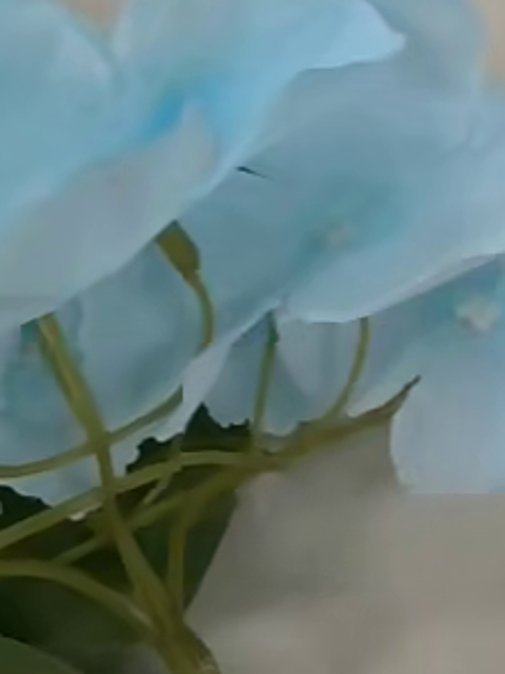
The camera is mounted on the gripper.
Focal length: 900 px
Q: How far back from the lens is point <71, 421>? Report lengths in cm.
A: About 12.2 cm.
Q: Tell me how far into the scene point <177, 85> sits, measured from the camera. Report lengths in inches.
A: Looks like 4.0 in.
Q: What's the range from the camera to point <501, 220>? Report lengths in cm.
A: 10.6 cm or so.
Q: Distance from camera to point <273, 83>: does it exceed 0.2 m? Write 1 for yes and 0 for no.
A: 0
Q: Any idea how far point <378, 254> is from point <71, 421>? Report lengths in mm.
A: Close to 46 mm.
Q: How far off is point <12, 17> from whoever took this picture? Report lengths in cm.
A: Approximately 9.6 cm.
